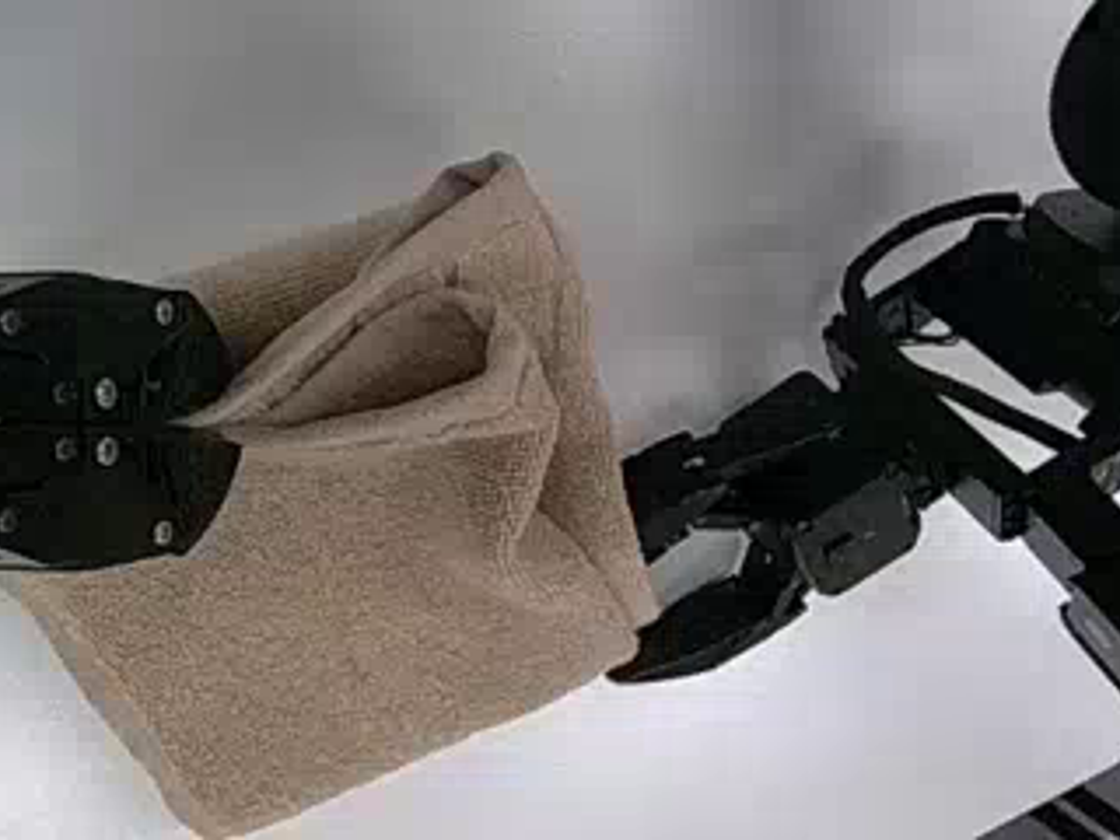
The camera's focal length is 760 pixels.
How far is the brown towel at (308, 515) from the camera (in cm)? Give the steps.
Actual span ≈ 18.7 cm
Edge pixels: (47, 630), (595, 389)
Span in pixels = sqrt((595 - 47)^2 + (630 - 389)^2) = 599 px
Distance from the camera = focal length * actual span / span in pixels = 760 * 18.7 / 599 = 23.7 cm
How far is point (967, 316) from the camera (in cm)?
28.9
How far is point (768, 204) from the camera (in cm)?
31.6
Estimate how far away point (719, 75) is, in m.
0.289
